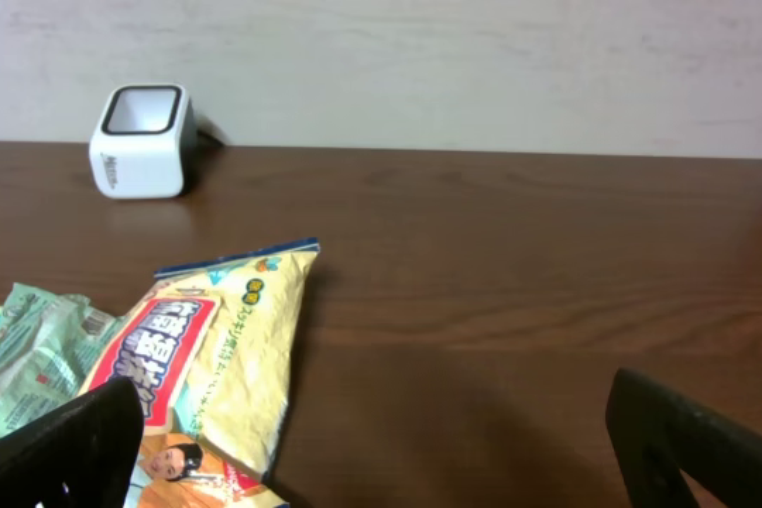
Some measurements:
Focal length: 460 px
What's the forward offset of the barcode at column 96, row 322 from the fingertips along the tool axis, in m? About 0.175 meters.
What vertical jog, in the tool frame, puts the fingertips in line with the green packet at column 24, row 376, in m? 0.087 meters down.
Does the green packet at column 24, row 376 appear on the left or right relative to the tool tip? Left.
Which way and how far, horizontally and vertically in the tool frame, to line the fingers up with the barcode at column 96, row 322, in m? 0.176 meters left; 0.092 meters down.
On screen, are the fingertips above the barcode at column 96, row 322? No.
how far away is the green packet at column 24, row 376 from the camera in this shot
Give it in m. About 0.238 meters.
